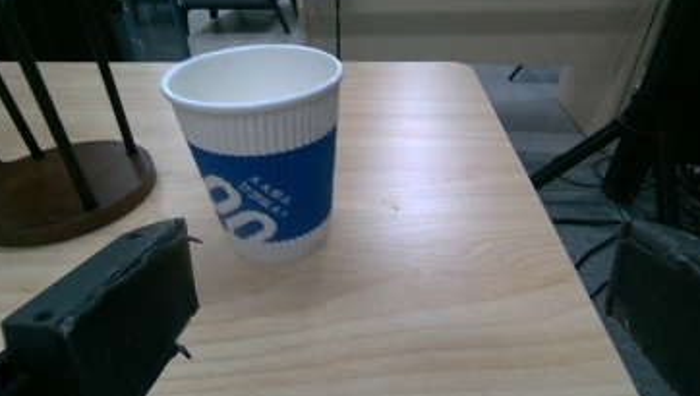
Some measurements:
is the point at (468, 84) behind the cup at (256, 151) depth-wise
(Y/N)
Y
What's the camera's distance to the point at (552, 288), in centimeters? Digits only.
19.9
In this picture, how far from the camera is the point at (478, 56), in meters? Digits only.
1.499
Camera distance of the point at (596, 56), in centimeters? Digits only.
146.1
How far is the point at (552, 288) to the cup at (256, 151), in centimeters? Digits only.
15.2
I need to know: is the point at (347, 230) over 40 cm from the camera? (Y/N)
N
